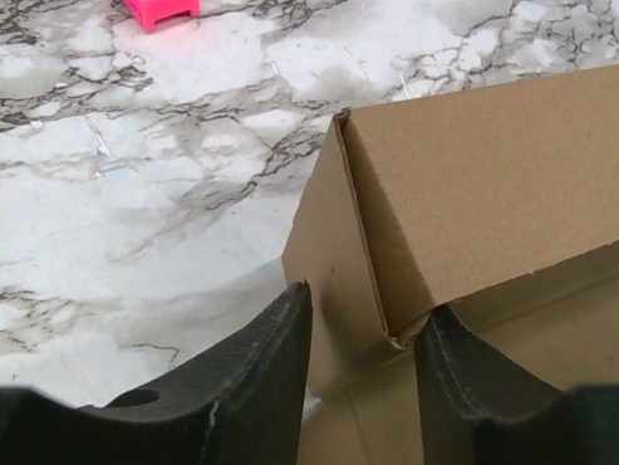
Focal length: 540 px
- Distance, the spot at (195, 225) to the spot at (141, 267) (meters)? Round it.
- About 0.02 m
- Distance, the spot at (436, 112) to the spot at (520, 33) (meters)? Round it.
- About 0.18 m
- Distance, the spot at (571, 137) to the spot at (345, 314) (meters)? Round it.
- About 0.07 m
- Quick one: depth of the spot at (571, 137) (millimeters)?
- About 127 mm
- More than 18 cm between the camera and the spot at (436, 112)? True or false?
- False
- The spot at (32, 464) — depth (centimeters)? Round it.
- About 4 cm
